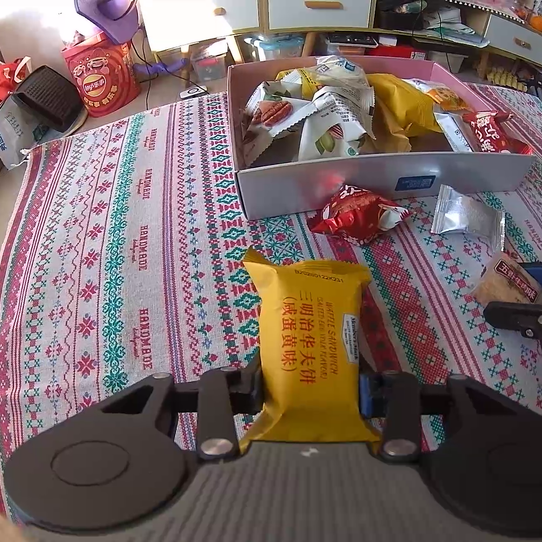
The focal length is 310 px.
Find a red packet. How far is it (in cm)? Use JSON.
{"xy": [357, 213], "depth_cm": 18.5}
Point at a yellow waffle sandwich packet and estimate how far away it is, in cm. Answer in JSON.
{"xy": [309, 334], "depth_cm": 12.5}
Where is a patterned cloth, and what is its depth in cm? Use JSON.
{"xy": [131, 250], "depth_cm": 19.7}
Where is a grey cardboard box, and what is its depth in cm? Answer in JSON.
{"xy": [361, 179], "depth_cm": 19.9}
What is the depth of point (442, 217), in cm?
20.7
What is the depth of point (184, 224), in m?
0.211
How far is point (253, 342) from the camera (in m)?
0.173
